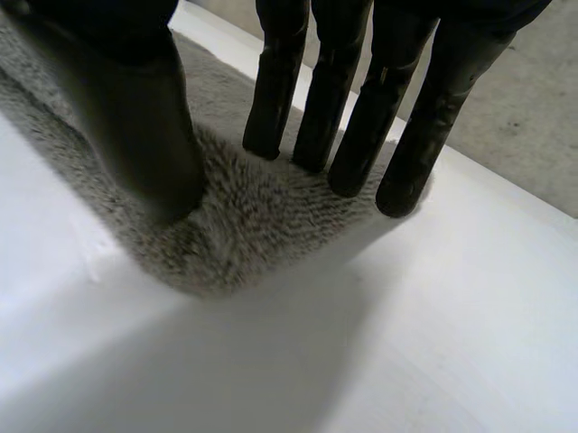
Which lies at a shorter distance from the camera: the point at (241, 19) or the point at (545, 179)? point at (545, 179)
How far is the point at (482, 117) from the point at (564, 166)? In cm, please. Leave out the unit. 13.8
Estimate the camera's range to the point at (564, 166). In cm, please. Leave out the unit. 53.1
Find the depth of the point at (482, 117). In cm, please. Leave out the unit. 57.8
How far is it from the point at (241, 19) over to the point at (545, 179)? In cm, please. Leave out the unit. 68.6
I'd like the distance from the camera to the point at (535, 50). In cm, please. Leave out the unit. 52.0
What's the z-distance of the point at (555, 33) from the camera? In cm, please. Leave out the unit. 50.3
